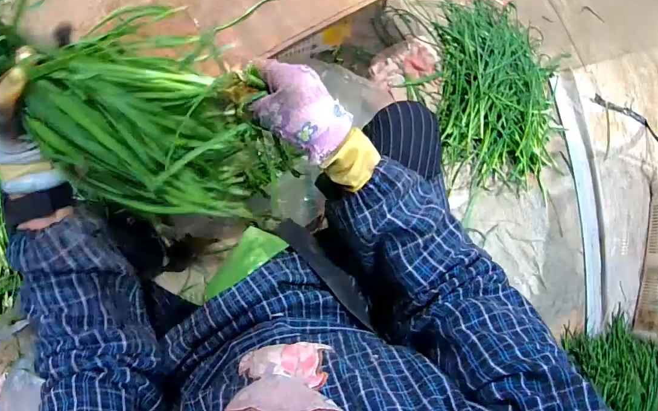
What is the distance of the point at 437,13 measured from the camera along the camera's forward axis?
95.2 cm

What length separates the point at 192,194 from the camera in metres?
0.358

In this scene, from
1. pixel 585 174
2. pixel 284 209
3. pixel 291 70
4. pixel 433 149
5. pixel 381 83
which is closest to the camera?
pixel 291 70

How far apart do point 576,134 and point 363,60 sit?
0.729m

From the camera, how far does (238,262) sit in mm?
624

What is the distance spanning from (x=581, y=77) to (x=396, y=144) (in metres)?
0.954

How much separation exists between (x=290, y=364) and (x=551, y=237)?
3.156ft

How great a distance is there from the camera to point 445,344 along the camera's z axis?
1.028ft

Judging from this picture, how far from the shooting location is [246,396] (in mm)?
240

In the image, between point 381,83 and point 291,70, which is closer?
point 291,70

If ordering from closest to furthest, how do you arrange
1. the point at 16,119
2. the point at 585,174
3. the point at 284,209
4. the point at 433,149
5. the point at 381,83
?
the point at 16,119
the point at 433,149
the point at 284,209
the point at 381,83
the point at 585,174

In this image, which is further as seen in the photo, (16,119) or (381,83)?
(381,83)

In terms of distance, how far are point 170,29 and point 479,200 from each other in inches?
32.82

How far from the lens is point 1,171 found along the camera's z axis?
226 millimetres

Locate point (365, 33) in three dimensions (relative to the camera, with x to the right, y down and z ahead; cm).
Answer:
(11.0, -45.9, 92.5)

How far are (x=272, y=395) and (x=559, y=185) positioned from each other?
3.504ft

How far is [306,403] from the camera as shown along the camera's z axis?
230mm

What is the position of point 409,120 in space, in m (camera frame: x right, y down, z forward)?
(0.109, -0.110, 0.476)

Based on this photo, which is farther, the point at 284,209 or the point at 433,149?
the point at 284,209

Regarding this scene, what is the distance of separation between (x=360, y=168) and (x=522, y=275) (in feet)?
2.760

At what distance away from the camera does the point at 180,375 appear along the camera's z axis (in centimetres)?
39.4

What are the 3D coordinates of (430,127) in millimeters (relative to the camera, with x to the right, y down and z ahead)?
(139, -101, 480)

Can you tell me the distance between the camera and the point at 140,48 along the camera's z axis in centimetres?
34.0
